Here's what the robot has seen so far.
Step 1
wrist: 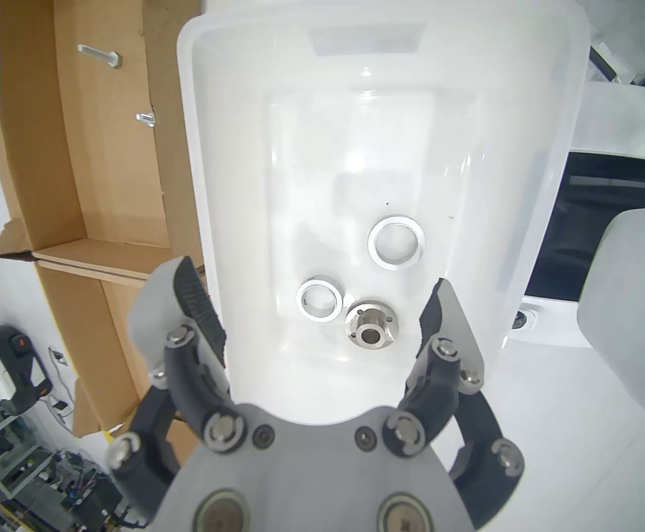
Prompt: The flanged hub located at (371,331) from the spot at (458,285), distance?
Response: 9.3 centimetres.

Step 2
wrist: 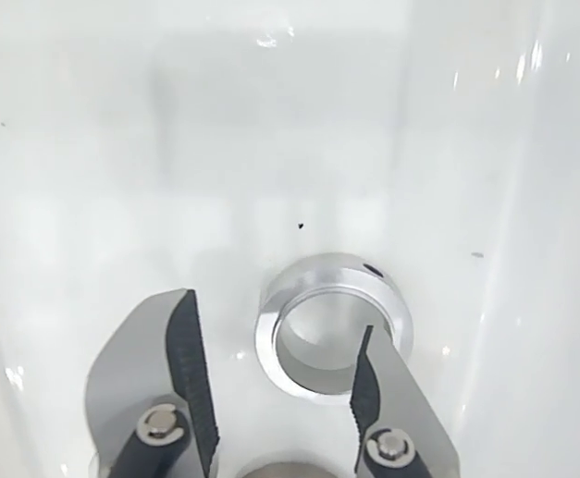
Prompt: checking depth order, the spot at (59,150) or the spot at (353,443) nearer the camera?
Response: The spot at (59,150).

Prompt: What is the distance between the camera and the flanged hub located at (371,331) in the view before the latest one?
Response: 23.8 centimetres.

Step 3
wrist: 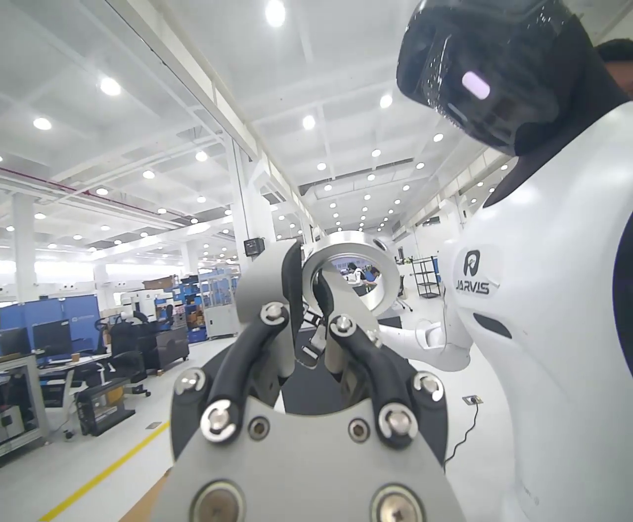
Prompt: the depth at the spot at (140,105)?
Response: 370.1 centimetres.

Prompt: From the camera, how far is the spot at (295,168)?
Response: 672.5 centimetres.

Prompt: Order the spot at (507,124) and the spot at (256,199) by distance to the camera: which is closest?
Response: The spot at (507,124).

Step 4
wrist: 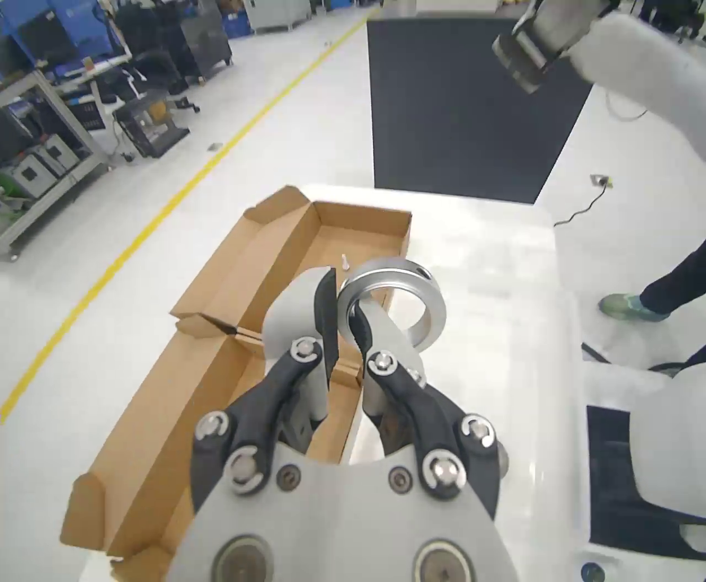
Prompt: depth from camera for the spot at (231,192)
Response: 189.1 centimetres.

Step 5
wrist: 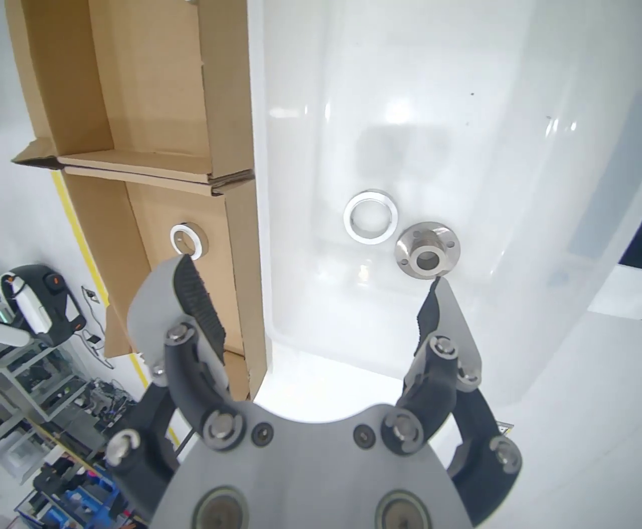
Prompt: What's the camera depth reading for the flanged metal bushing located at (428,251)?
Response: 20.2 centimetres.

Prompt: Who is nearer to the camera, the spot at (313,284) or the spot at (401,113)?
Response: The spot at (401,113).

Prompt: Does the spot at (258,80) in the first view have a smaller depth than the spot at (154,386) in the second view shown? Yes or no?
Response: No.

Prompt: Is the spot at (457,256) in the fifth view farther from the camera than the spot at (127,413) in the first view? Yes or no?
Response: No.

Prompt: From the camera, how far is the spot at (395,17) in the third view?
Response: 315.4 centimetres.

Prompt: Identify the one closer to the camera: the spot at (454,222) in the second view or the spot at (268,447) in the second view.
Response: The spot at (454,222) in the second view.

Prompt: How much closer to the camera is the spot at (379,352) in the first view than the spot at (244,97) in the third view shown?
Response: 387.8 centimetres.

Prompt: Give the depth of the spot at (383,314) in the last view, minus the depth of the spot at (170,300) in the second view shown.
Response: 16.2 centimetres.

